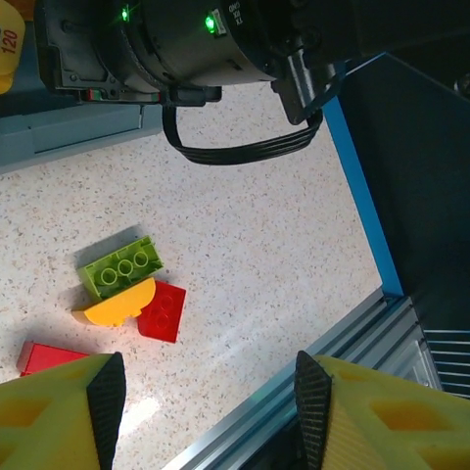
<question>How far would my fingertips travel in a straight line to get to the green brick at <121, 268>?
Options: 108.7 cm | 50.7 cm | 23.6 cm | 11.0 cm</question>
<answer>23.6 cm</answer>
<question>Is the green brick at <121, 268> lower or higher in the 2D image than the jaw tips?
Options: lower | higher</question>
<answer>higher</answer>
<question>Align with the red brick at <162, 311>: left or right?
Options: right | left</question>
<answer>left</answer>
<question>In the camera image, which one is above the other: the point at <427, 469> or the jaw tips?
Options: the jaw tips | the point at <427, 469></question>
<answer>the jaw tips</answer>
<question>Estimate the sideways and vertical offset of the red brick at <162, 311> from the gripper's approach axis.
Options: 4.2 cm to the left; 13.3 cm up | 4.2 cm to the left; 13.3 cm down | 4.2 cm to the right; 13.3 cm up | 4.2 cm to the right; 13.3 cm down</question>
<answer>4.2 cm to the left; 13.3 cm down</answer>
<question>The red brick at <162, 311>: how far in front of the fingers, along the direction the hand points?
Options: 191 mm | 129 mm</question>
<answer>191 mm</answer>
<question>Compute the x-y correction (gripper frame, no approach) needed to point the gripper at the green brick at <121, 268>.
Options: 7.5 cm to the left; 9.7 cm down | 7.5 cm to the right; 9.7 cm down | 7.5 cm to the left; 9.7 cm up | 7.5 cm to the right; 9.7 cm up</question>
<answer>7.5 cm to the left; 9.7 cm down</answer>
